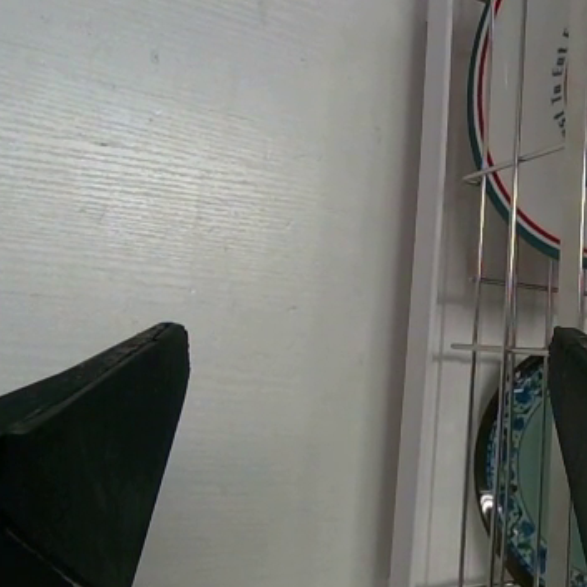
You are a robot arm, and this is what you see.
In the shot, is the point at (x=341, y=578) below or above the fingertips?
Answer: below
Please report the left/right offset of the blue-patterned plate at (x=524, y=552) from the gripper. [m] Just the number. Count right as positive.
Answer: 0.081
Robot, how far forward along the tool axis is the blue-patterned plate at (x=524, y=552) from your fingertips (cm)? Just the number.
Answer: 2.5
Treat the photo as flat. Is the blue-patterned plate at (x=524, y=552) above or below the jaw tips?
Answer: below
